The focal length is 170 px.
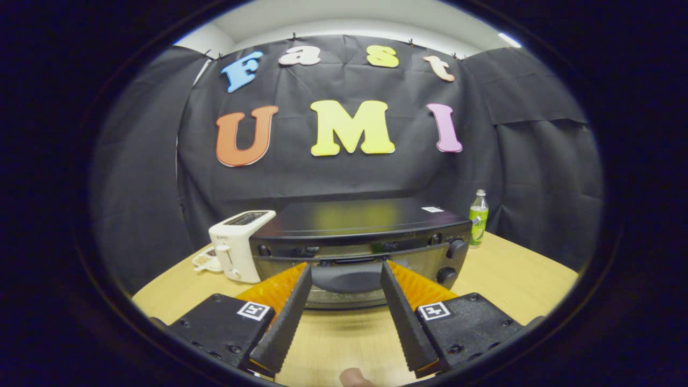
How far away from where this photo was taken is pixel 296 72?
2.169 feet

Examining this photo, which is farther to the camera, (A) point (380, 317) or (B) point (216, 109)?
(B) point (216, 109)

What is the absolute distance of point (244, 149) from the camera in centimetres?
63.6

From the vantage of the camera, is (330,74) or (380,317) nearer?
(380,317)

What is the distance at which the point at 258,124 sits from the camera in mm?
644

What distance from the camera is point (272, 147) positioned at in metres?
0.66

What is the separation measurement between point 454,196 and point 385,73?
34.11 inches

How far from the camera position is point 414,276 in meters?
0.11

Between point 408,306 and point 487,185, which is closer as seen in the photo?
point 408,306

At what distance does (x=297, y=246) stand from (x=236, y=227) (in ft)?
0.68

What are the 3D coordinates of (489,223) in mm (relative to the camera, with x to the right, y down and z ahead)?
(885, 199, 799)

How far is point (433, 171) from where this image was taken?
2.398 feet

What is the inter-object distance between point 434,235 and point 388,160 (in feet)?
1.81

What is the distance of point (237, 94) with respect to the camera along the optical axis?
2.028 feet

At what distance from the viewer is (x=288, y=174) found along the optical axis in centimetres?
66.2

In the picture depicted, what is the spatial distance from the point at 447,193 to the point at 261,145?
89.9 centimetres

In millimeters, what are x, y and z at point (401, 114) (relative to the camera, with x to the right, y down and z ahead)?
(256, -456, 729)
